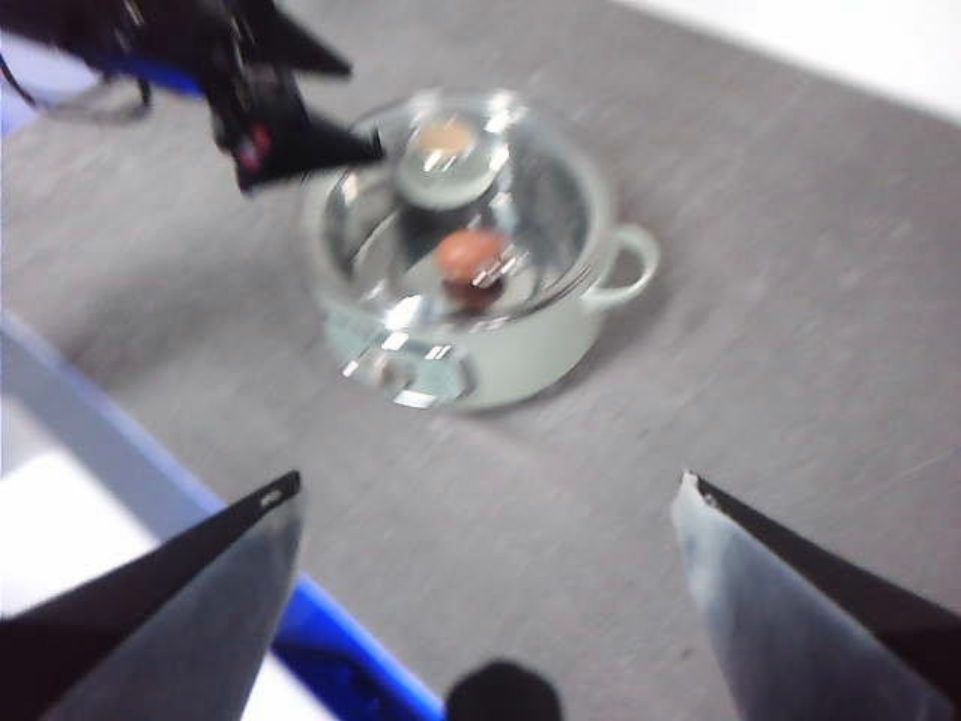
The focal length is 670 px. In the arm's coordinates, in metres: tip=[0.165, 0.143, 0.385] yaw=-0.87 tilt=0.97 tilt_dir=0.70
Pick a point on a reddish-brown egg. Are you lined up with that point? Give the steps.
Reddish-brown egg: at (473, 253)
Spot straight below the gripper: below the image
Gap right in the image ≈ -0.013 m
Gap up in the image ≈ 0.321 m
Image right, in the arm's axes = (cos(yaw), sin(yaw)) = (cos(-0.87), sin(-0.87)) = (0.645, -0.764)
Image up, in the arm's axes = (-sin(yaw), cos(yaw)) = (0.764, 0.645)
Move = gap right · image right + gap up · image up = -0.013 · (0.645, -0.764) + 0.321 · (0.764, 0.645) = (0.237, 0.217) m
Target = tip + move = (0.165, 0.143) + (0.237, 0.217) = (0.402, 0.360) m
Length of the move = √(0.237² + 0.217²) = 0.321 m
Lined up (within 0.02 m)? 0.321 ≥ 0.02, so no
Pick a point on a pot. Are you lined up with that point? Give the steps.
Pot: at (496, 361)
Spot straight below the gripper: below the image
Gap right in the image ≈ 0.005 m
Gap up in the image ≈ 0.214 m
Image right, in the arm's axes = (cos(yaw), sin(yaw)) = (cos(-0.87), sin(-0.87)) = (0.645, -0.764)
Image up, in the arm's axes = (-sin(yaw), cos(yaw)) = (0.764, 0.645)
Move = gap right · image right + gap up · image up = 0.005 · (0.645, -0.764) + 0.214 · (0.764, 0.645) = (0.167, 0.134) m
Target = tip + move = (0.165, 0.143) + (0.167, 0.134) = (0.332, 0.277) m
Length of the move = √(0.167² + 0.134²) = 0.214 m
Lined up (within 0.02 m)? 0.214 ≥ 0.02, so no
